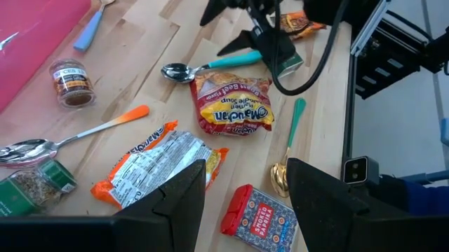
How far past the fingertips, in the pointing direction, is the brown lid? It's 179 mm.
I need to line up with the red-and-yellow ramen noodle packet near (233,108). How far sideways? 1 mm left to line up with the red-and-yellow ramen noodle packet near (233,108).
how far do the fingers have to go forward to get to the orange-and-silver snack packet near (161,163) The orange-and-silver snack packet near (161,163): 143 mm.
Tool tip moves 340 mm along its heading. Still short of the red-and-yellow ramen noodle packet near (233,108) afterwards? (yes/no) No
Should the TCP slide left or right to align with the brown lid? Looks like left.
Looking at the image, how far left or right of the fingertips is the orange-and-silver snack packet near (161,163)? Just about 88 mm left.
